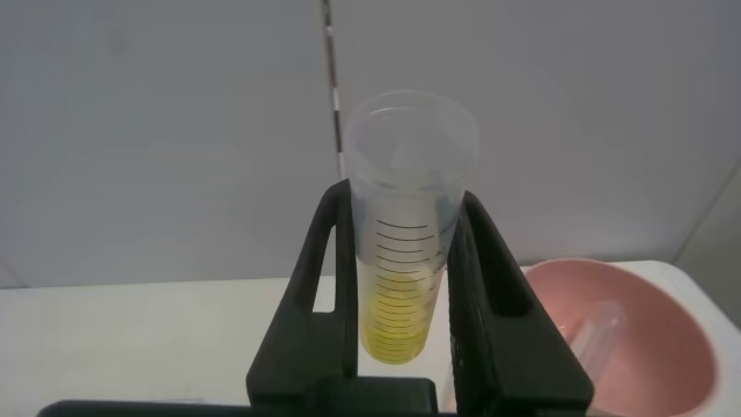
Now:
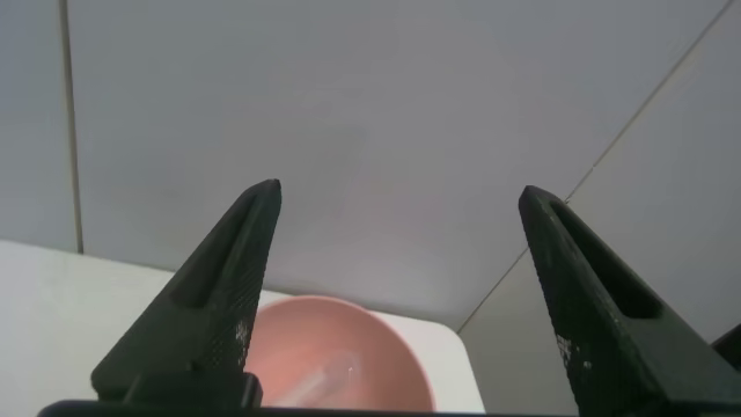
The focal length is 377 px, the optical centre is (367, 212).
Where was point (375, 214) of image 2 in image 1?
[578, 183]
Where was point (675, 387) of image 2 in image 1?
on the gripper
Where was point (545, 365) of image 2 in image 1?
out of view
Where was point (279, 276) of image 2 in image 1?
hidden
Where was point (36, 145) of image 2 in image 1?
hidden
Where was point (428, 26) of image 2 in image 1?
[606, 17]
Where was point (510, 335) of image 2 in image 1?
[734, 257]
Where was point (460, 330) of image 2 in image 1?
[675, 261]
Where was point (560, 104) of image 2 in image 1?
out of view
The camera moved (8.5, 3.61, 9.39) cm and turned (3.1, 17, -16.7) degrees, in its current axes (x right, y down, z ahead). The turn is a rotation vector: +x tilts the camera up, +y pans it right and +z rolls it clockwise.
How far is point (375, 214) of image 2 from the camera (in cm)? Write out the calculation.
Match in image 1: (578, 183)
Lens distortion: small
Without the rotation = (578, 183) rotated by (-3.1, -17, 16.7) degrees = (447, 245)
Shift in x = 447 - 375 = 72 px
Pixels from centre = 447 - 367 = 80 px
Depth = (focal length × move right - pixels from centre × move ahead) / shift = (377 × 8.5 - 80 × 9.39) / 72 = (3204.5 - 751.2) / 72 = 2453.3 / 72 = 34.1 cm
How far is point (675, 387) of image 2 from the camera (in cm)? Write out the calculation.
Match in image 1: it moves with the camera, so can't triangulate
Estimated depth ≈ 6.2 cm
